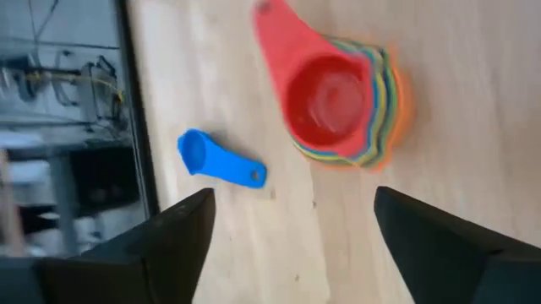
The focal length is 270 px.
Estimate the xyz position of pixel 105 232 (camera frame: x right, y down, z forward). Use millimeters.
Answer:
(-1595, 746, 2585)

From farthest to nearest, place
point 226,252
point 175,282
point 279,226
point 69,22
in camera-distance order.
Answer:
point 69,22, point 226,252, point 279,226, point 175,282

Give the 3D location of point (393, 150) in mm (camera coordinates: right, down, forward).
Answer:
(89, -3, 202)

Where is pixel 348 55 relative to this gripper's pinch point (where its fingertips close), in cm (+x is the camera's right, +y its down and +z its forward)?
(3.2, -7.4, 4.0)

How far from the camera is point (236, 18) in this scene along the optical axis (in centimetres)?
28.9

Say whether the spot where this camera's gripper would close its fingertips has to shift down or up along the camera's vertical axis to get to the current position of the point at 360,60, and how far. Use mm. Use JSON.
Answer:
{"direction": "up", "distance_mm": 70}

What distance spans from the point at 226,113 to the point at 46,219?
286.8 centimetres

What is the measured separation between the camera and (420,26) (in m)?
0.18

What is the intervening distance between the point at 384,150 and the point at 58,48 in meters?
4.05

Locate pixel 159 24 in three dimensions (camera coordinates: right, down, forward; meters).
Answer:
(-0.160, -0.185, 0.384)

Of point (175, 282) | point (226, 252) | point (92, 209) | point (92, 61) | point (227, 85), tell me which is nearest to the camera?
point (175, 282)

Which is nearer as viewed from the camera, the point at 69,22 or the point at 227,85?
the point at 227,85

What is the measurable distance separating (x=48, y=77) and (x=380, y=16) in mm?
3337

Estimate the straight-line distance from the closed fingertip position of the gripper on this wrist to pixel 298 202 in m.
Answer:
0.16

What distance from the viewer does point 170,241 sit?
6.8 centimetres

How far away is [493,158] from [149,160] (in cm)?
43.4

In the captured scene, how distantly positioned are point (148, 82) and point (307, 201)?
321 millimetres

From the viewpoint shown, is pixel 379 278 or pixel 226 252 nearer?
pixel 379 278

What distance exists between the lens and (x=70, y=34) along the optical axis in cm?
298.2

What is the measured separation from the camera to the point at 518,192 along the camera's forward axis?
0.521ft

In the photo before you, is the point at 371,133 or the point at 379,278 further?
the point at 379,278

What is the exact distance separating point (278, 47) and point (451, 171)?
0.14 m

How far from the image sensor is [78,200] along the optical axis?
2017 millimetres

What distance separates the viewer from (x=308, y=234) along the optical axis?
0.26 m

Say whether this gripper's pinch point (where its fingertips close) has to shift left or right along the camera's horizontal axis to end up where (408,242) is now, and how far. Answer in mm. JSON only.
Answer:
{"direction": "right", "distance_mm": 32}

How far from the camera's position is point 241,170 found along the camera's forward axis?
0.29 metres

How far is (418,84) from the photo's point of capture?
18.6cm
